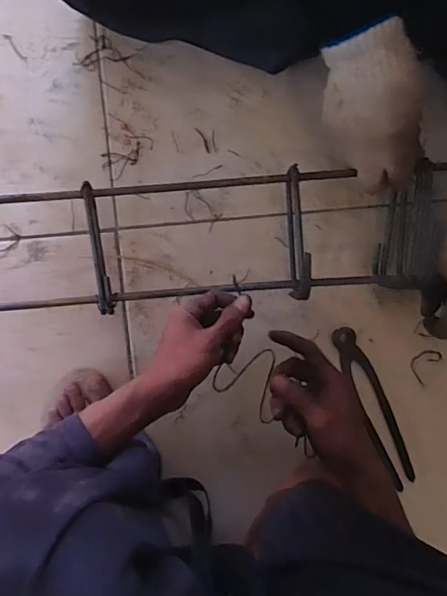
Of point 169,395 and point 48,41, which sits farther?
point 48,41

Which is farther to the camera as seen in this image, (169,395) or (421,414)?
(421,414)

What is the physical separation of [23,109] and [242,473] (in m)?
0.516

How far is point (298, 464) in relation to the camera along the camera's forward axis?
56.3 cm

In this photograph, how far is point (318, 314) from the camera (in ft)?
1.914

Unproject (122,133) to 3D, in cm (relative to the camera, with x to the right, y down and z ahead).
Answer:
(-12.2, -19.8, 56.0)

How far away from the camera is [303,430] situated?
43.5 centimetres

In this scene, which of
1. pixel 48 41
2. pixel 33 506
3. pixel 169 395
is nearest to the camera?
pixel 33 506

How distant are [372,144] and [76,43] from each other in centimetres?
36.8

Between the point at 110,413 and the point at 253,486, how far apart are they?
0.871ft

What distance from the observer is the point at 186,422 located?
0.589 m

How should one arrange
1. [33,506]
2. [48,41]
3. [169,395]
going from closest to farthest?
[33,506] → [169,395] → [48,41]

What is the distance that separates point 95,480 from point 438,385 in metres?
0.480

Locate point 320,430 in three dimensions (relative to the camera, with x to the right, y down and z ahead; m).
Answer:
(0.087, 0.118, 0.413)

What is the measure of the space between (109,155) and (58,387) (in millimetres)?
287

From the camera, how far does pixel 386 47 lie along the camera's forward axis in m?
0.399

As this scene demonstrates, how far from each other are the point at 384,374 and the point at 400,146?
28.5 centimetres

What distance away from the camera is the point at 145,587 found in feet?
0.731

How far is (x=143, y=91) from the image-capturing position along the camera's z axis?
1.821ft

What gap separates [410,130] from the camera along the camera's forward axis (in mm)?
431

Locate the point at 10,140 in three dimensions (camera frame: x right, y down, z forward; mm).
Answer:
(-254, -187, 554)

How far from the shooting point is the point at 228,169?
1.862 feet

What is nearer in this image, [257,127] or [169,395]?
[169,395]
